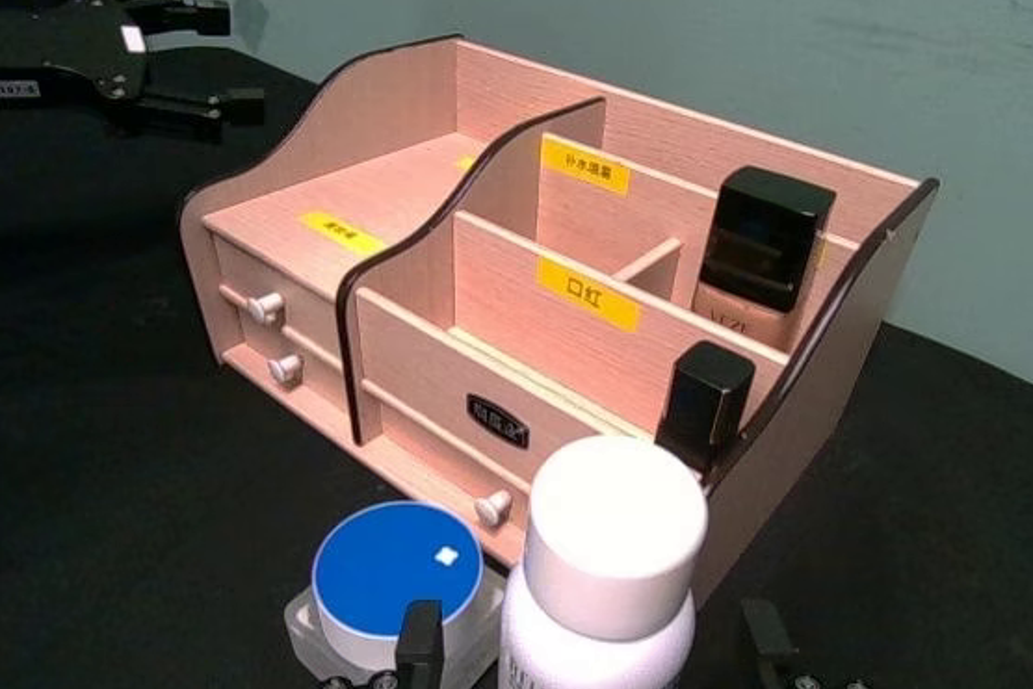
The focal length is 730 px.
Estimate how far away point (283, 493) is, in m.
0.32
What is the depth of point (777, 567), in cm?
31.1
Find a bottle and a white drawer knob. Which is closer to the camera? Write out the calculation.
Bottle: at (595, 641), depth ~ 14.3 cm
White drawer knob: at (493, 511), depth ~ 29.3 cm
Compare the depths: 14.3 < 29.3
Closer to the camera: bottle
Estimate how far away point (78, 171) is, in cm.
55.0
